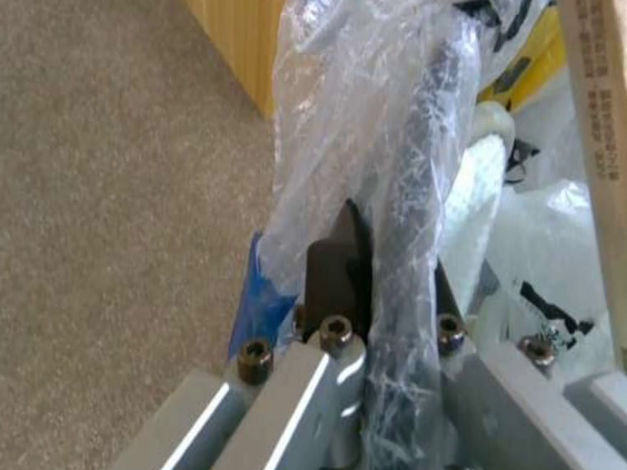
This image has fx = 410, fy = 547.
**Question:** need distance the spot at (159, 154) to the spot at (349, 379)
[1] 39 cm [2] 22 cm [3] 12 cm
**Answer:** [1]

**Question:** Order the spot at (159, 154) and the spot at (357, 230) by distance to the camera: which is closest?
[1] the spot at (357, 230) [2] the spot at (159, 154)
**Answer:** [1]

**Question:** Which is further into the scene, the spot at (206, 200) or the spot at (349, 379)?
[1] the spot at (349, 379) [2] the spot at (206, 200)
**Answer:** [2]

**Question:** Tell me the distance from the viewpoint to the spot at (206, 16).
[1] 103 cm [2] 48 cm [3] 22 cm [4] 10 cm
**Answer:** [2]

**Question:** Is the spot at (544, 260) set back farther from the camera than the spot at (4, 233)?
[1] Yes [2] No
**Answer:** [2]

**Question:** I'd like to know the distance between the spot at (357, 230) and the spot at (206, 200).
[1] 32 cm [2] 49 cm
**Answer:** [1]

